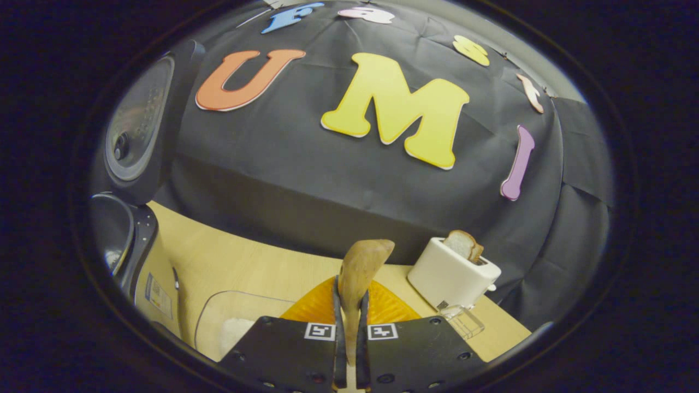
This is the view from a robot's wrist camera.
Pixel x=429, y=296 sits 37 cm from the camera.
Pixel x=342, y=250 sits 48 cm from the camera.
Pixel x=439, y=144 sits 38 cm from the camera.
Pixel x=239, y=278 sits 27 cm from the camera.
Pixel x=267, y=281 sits 30 cm from the camera.
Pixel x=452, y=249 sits 38 cm from the camera.
